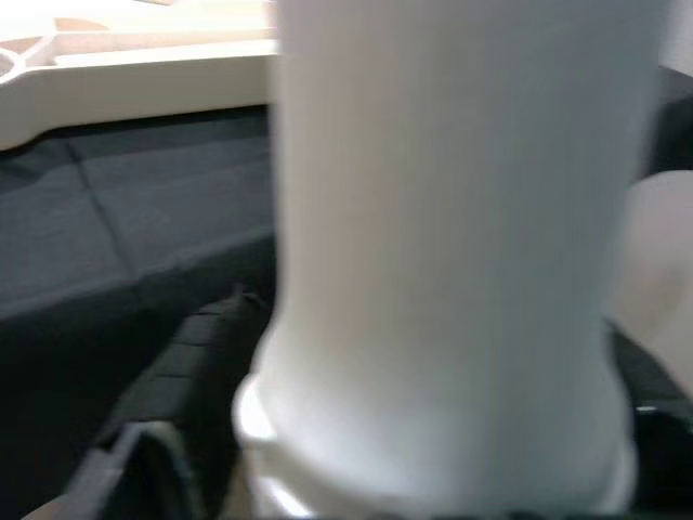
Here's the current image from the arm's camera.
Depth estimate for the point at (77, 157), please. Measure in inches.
8.9 inches
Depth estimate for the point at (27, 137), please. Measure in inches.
9.1 inches
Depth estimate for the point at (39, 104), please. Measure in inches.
9.0 inches
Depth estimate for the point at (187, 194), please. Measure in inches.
8.4 inches
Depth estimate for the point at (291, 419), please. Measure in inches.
2.4 inches
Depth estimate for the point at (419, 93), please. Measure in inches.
2.1 inches
